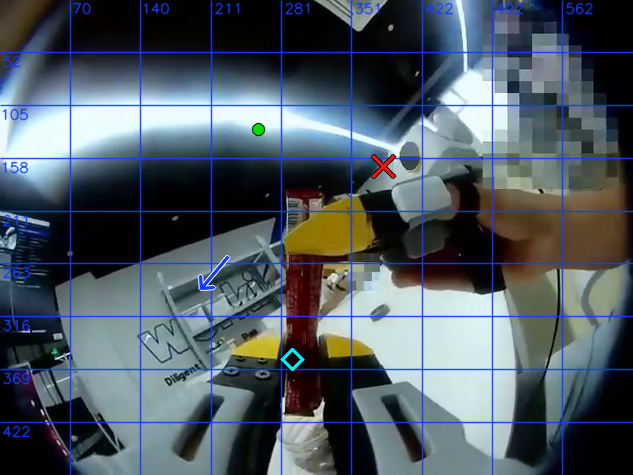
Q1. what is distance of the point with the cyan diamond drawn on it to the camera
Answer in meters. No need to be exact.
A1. Approximately 0.1 meters.

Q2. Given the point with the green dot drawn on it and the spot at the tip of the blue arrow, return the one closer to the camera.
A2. The point with the green dot drawn on it.

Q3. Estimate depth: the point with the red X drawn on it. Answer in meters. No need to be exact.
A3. Approximately 5.3 meters.

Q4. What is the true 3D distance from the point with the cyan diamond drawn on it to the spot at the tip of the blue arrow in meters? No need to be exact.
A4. Approximately 3.0 meters.

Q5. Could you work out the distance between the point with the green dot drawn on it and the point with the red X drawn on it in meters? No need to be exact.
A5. Approximately 4.2 meters.

